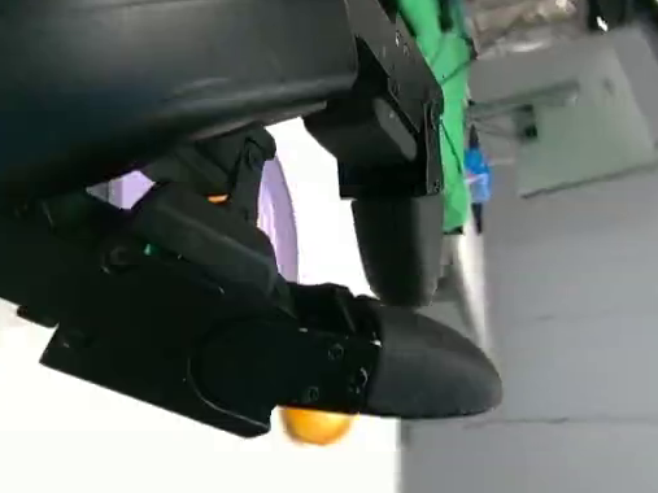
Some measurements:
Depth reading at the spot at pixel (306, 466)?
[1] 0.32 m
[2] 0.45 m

2

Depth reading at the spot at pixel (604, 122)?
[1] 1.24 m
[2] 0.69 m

1

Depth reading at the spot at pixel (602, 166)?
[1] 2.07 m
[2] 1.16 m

2

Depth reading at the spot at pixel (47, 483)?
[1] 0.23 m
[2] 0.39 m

1

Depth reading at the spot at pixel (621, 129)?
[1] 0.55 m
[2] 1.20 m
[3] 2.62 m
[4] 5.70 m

2

